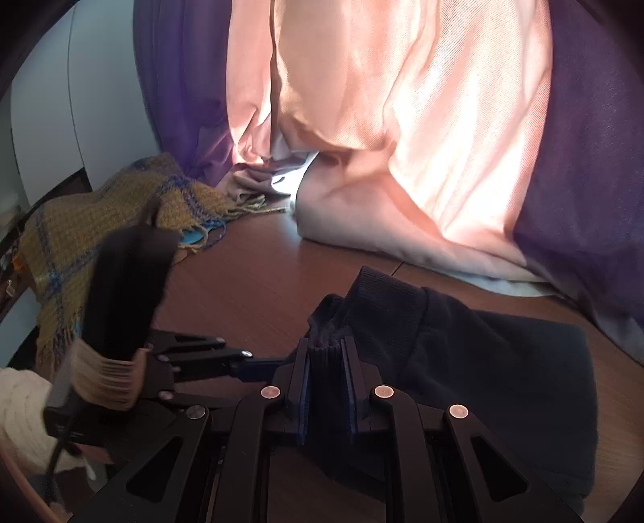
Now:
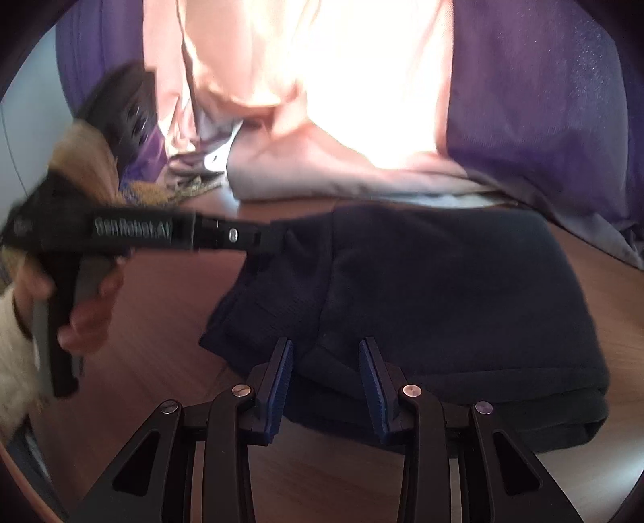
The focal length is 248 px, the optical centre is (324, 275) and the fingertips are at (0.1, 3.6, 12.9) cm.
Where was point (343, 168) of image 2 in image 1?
[412, 232]
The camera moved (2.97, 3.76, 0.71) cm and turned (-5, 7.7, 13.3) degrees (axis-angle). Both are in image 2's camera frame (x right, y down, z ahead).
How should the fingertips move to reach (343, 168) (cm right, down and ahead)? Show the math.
Same point in image 1: (412, 232)
Lens distortion: too large to triangulate
Depth by eye ≈ 29.6 cm
Right of the camera ≈ 2.4 cm
Down from the camera ≈ -13.8 cm
From the fingertips = (right, down, depth) − fingertips = (2.4, -13.8, 29.6) − (0.1, 3.6, 12.9) = (2.3, -17.4, 16.7) cm
Between the fingers? no
